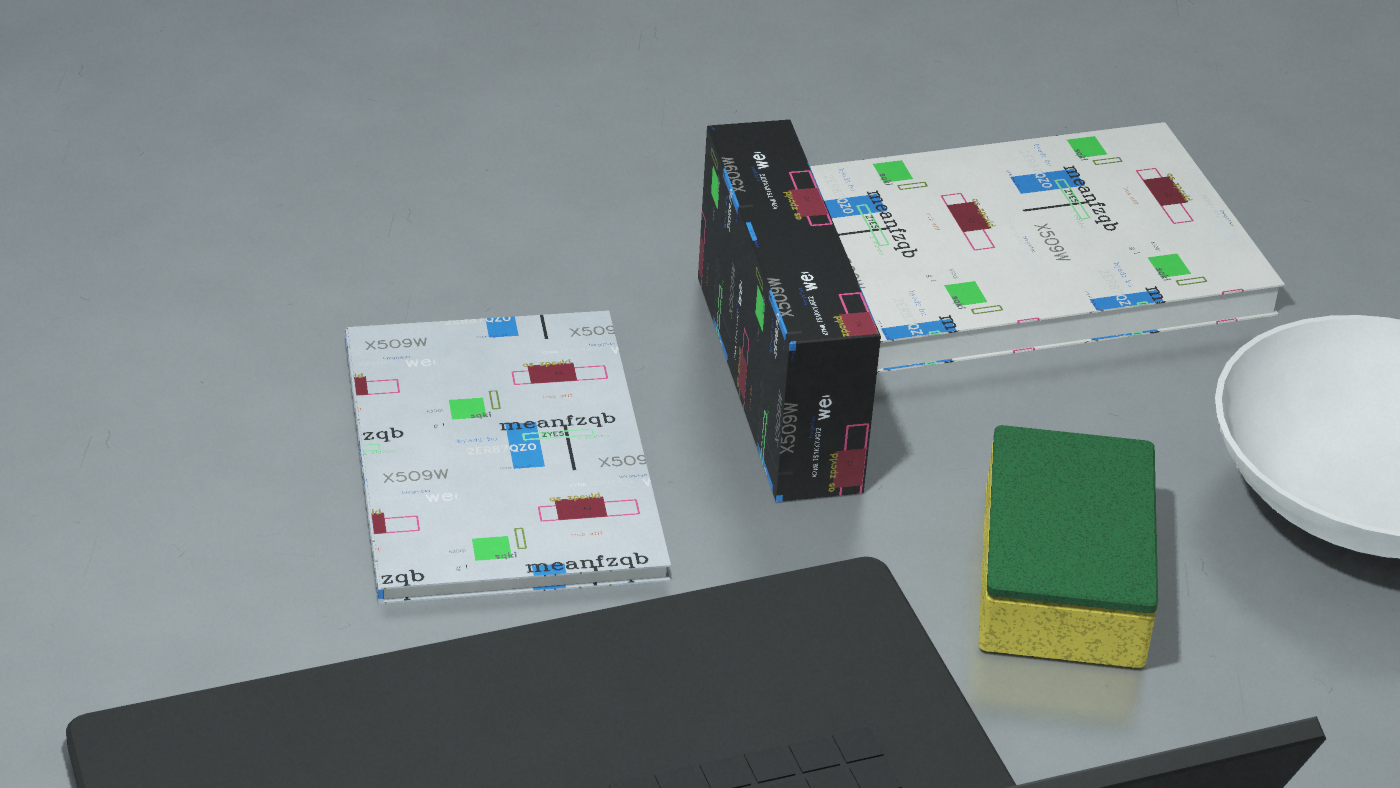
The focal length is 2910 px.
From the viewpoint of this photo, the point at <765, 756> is 3.8 feet away.
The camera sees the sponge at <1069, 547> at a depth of 4.1 feet.
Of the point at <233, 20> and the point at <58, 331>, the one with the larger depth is the point at <233, 20>.
